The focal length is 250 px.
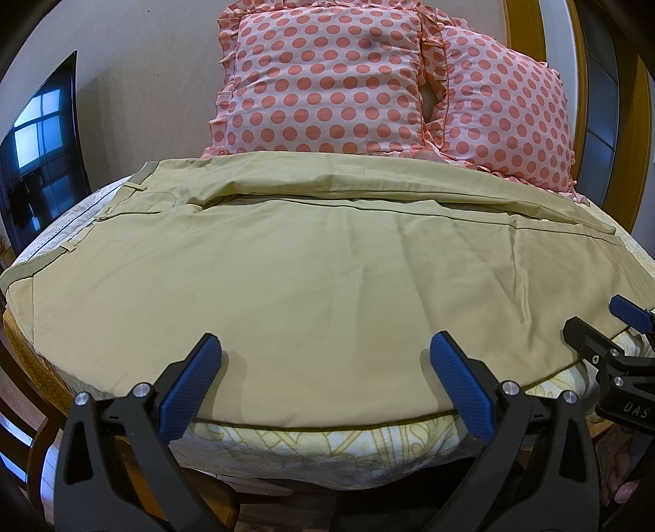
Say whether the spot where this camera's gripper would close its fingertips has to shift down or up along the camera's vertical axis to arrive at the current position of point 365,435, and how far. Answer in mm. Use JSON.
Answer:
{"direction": "down", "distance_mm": 33}

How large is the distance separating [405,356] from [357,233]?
0.119 m

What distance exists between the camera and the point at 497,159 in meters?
0.412

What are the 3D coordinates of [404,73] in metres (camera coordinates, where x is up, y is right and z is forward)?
(0.406, 0.162, 0.387)

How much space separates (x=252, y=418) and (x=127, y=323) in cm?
10.8

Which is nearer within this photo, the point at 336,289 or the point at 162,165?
the point at 336,289

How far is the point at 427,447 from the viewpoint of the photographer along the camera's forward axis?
0.081 metres

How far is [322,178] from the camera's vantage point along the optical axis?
0.257m

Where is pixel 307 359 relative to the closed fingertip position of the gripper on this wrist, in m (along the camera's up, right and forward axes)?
(-0.008, -0.009, -0.017)

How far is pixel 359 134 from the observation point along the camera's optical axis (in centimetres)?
43.4

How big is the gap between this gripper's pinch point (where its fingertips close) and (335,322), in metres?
0.008

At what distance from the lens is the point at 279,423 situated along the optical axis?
0.287ft

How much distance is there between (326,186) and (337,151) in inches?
9.46

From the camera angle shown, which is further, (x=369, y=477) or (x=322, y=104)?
(x=322, y=104)

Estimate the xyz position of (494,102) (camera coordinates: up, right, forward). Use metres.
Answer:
(0.355, 0.360, 0.358)

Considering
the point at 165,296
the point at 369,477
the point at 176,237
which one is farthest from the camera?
the point at 176,237

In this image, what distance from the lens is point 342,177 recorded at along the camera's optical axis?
0.260 meters

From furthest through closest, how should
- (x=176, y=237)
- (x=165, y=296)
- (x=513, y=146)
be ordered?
1. (x=513, y=146)
2. (x=176, y=237)
3. (x=165, y=296)

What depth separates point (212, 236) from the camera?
0.208 metres

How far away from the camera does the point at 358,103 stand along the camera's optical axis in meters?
0.412

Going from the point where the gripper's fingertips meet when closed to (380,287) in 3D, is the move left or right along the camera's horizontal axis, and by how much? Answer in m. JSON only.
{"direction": "right", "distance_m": 0.034}

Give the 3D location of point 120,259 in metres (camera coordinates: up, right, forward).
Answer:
(0.009, -0.196, 0.181)

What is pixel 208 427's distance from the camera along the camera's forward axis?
84 millimetres

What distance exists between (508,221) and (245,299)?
0.938ft

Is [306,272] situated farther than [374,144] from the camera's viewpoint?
No

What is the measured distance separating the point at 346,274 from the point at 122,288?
174 mm

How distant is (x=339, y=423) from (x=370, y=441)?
1.5cm
